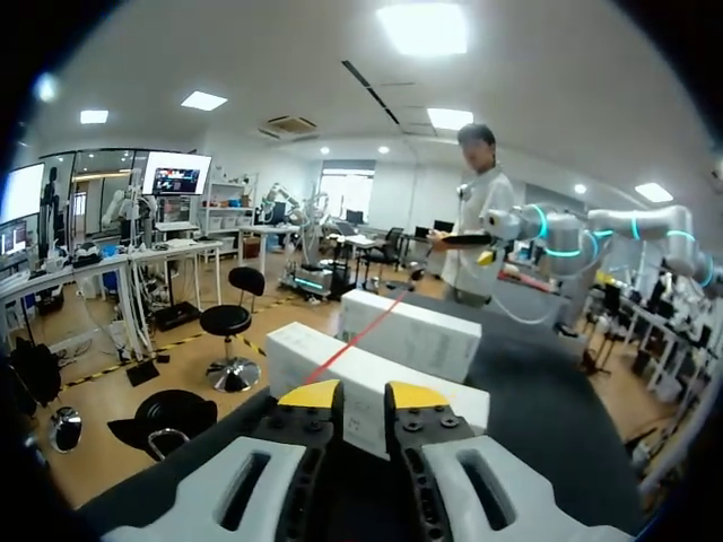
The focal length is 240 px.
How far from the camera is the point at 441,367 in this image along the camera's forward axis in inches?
16.47

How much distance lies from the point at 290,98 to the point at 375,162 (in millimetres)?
3022

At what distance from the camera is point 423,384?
9.42 inches

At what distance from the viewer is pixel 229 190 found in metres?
3.956

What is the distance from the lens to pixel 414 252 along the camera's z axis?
17.014 feet

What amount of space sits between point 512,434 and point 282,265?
425.7 cm

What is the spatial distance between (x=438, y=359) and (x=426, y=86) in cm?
275.4

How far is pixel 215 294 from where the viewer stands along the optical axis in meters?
2.447

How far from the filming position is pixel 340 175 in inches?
217.06

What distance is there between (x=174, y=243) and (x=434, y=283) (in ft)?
13.847

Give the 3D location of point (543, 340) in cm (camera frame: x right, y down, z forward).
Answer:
(60.1, 20.8, 63.1)

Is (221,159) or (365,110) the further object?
(221,159)

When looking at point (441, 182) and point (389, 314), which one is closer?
point (389, 314)

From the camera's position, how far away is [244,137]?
3844 millimetres

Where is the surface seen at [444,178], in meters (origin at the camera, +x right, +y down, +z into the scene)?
(1.690, -2.183, 4.706)

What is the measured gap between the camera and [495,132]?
2631 millimetres

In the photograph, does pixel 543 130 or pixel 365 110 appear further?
pixel 365 110
